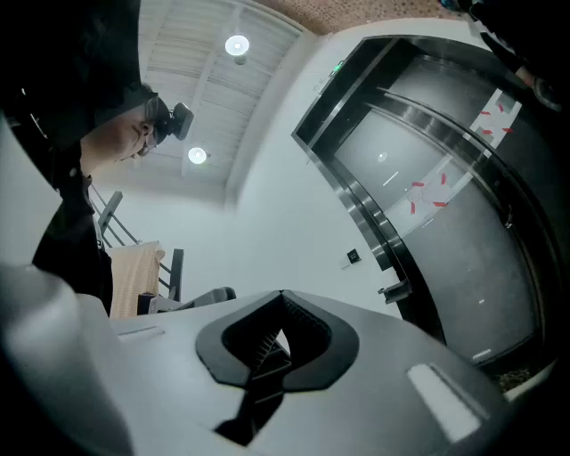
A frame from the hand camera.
Distance of the spot at pixel (401, 300) relative to the spot at pixel (324, 180) (m)? A rough figure will do.
1.2
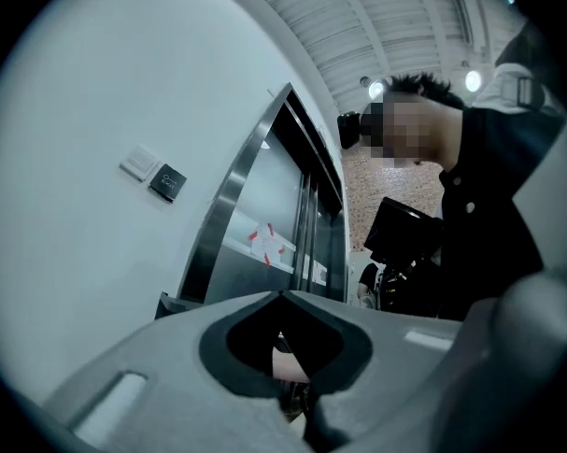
Distance of the spot at pixel (350, 296) relative to the spot at pixel (306, 286) (m)? A rough figure will do.
0.9
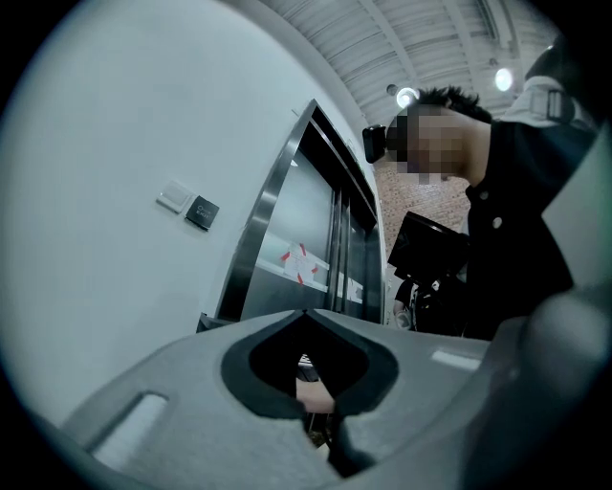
Distance of the spot at pixel (433, 187) relative to the spot at pixel (327, 256) (m)? A rough figure will do.
3.0
